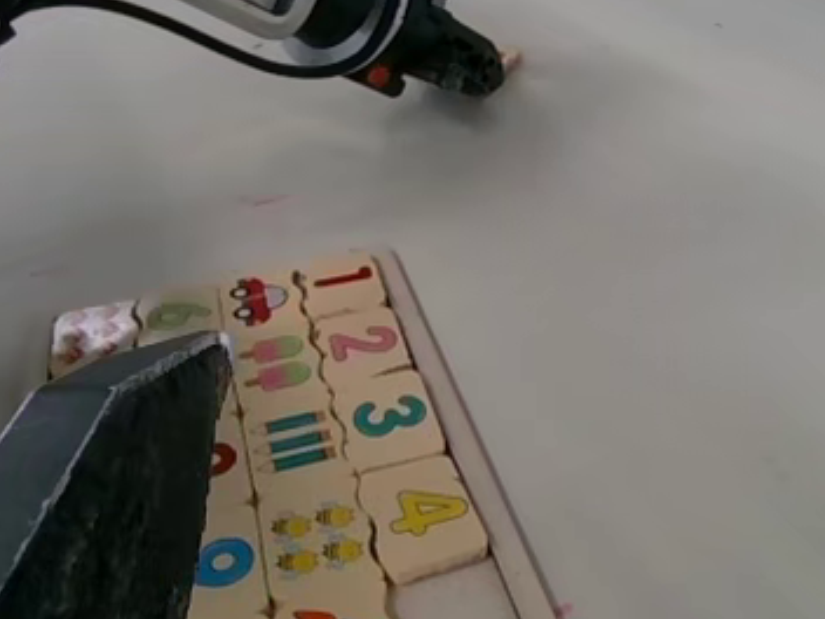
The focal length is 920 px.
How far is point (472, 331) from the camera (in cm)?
30.4
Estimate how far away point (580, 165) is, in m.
0.392
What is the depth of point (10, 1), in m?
0.308
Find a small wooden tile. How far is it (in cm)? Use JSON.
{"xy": [390, 418], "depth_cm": 26.7}
